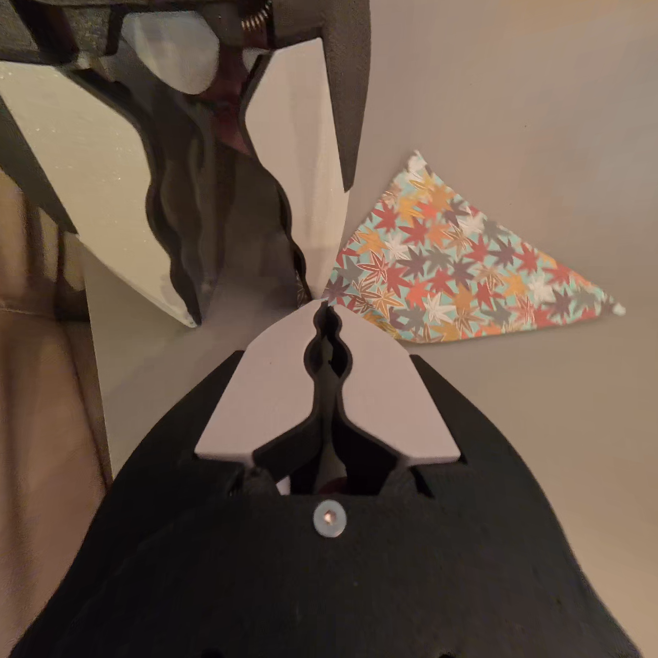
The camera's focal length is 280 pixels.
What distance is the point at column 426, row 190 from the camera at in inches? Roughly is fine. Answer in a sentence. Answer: The point at column 426, row 190 is at a depth of 6 in.
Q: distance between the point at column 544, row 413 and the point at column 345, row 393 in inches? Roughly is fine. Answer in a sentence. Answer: Going straight from the point at column 544, row 413 to the point at column 345, row 393 covers 6 in.
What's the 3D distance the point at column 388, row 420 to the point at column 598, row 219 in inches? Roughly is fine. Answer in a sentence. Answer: distance from the point at column 388, row 420 to the point at column 598, row 219 is roughly 8 in
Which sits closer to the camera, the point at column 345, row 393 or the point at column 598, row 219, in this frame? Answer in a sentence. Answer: Looking at the point at column 345, row 393 and the point at column 598, row 219, what sits nearer the lens is the point at column 345, row 393.
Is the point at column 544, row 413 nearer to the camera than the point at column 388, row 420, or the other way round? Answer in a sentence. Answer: From the camera's viewpoint, the closer of the point at column 388, row 420 and the point at column 544, row 413 is the point at column 388, row 420.
